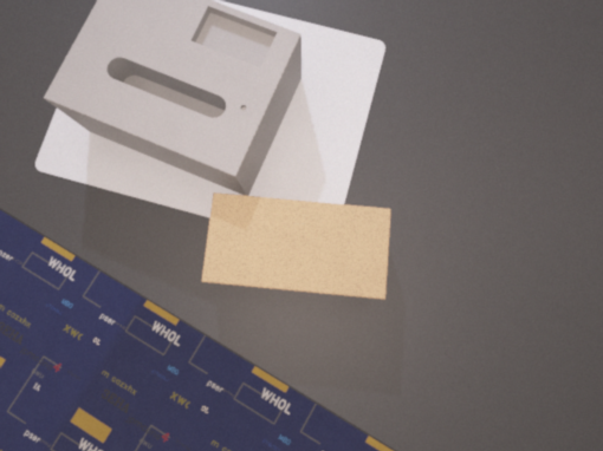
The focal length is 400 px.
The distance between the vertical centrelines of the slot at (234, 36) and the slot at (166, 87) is 6.9 cm.
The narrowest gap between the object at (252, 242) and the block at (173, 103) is 0.9 cm.
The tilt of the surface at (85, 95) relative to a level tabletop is 0°.
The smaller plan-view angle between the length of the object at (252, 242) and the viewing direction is 82°.
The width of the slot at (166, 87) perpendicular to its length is 2.0 cm.
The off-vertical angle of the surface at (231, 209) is 90°.
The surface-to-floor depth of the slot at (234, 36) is 0.8 cm.
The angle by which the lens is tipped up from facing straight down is 9°.
